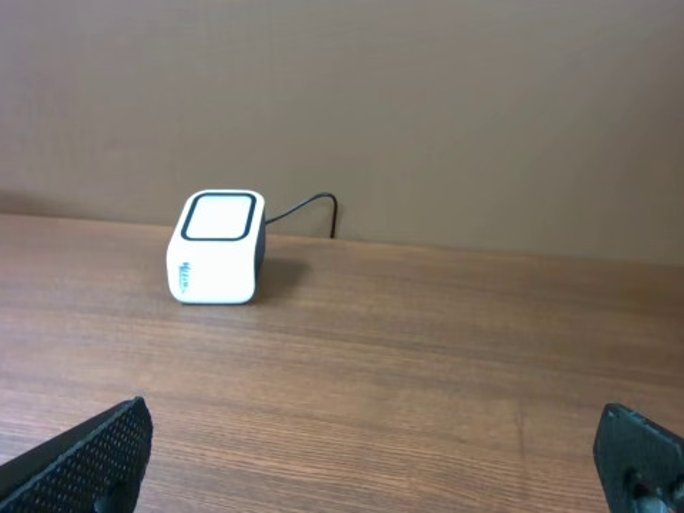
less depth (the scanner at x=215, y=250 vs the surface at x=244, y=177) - The scanner at x=215, y=250.
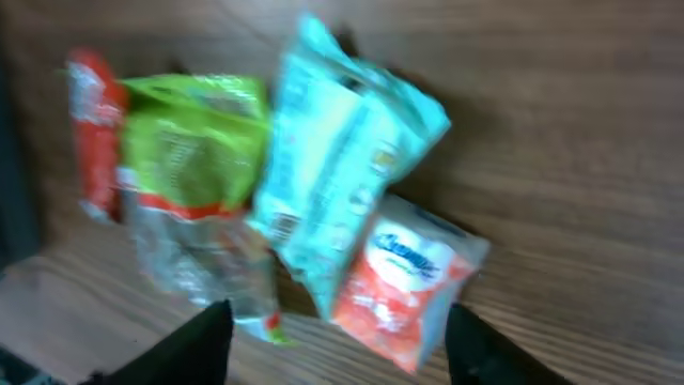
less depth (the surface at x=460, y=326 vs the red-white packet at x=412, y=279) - The surface at x=460, y=326.
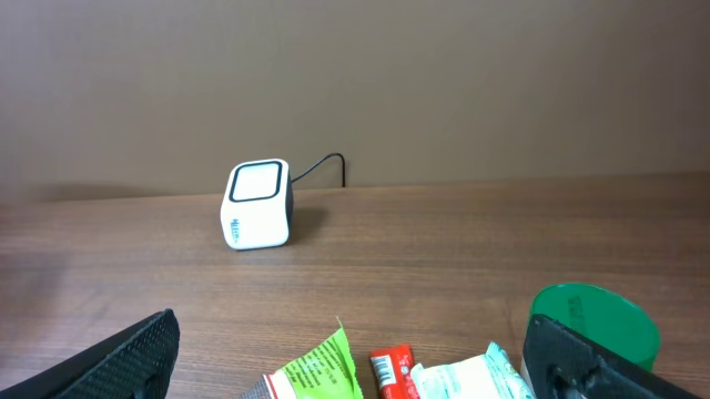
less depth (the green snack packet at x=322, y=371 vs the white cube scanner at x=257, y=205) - The green snack packet.
